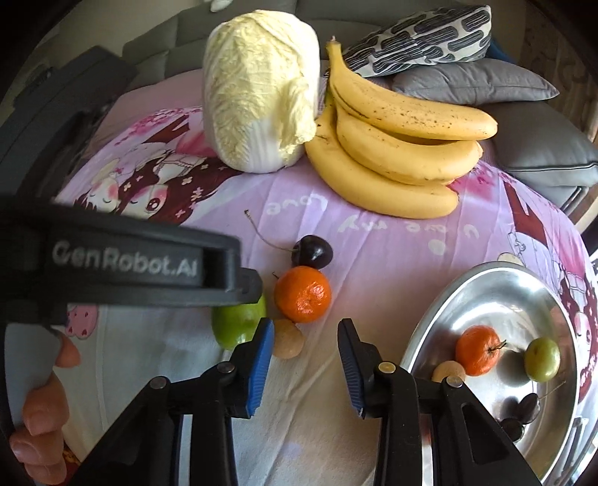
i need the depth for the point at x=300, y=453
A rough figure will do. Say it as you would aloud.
four inches

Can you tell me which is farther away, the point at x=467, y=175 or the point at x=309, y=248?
the point at x=467, y=175

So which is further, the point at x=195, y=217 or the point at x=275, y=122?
the point at x=195, y=217

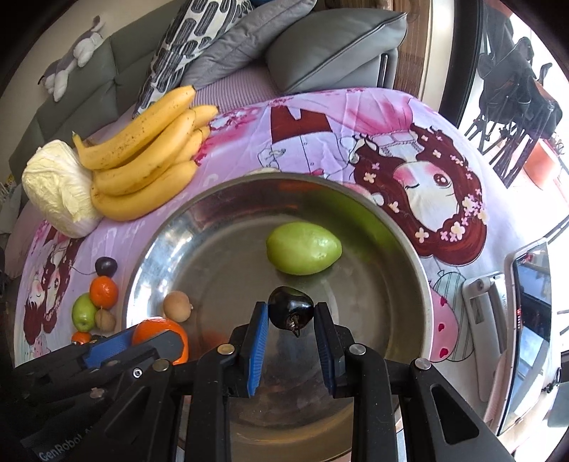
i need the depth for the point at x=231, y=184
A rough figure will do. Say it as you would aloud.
seven inches

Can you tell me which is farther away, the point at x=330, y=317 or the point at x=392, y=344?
the point at x=392, y=344

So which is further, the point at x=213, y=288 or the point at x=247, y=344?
the point at x=213, y=288

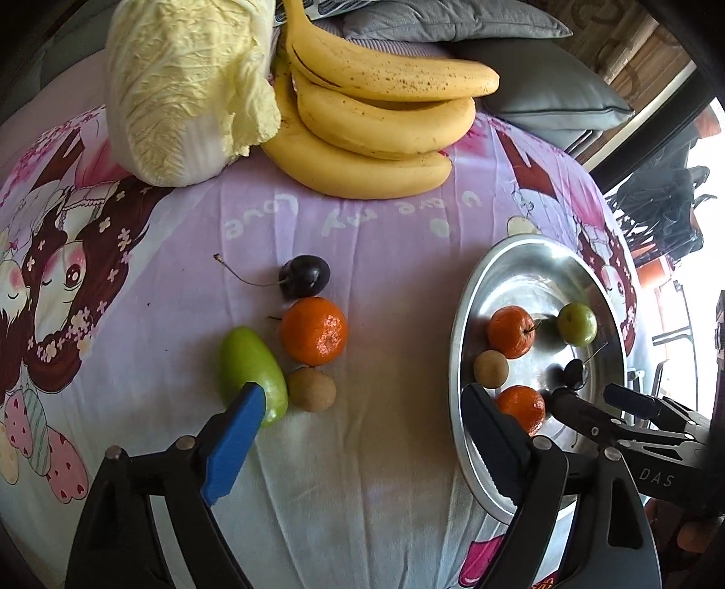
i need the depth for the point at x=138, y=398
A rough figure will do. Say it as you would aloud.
five inches

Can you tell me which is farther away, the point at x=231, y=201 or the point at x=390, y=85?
the point at x=231, y=201

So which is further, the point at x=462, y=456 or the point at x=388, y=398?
the point at x=388, y=398

